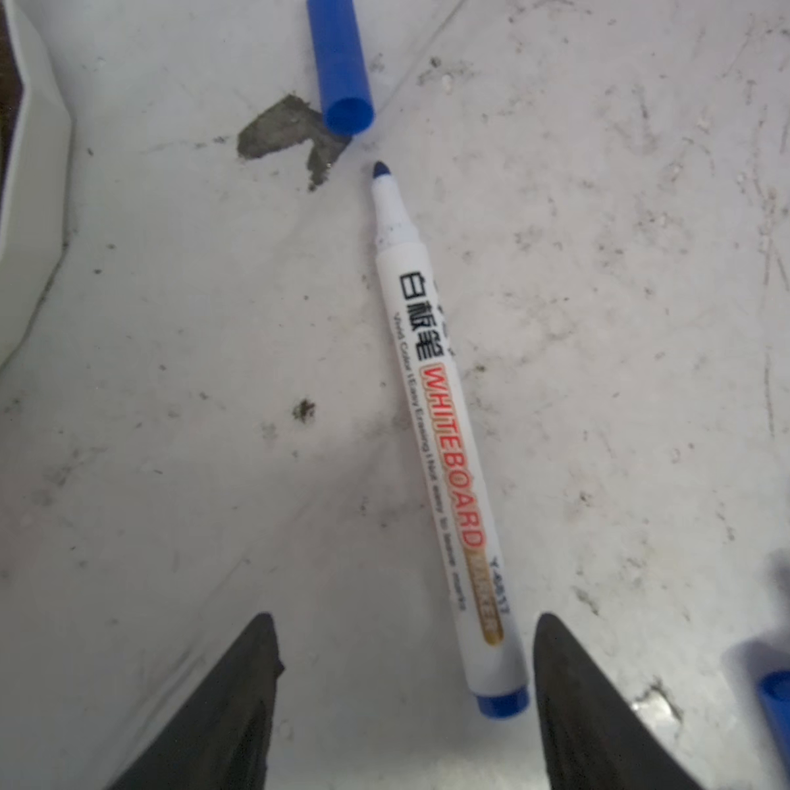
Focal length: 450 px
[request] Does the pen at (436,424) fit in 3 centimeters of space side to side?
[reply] yep
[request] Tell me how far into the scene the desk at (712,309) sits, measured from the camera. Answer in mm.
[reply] 116 millimeters
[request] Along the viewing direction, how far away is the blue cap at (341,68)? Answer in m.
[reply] 0.115 meters
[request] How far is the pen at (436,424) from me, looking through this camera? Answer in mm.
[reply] 104 millimeters
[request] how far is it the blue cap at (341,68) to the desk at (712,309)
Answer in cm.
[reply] 11.3 centimeters
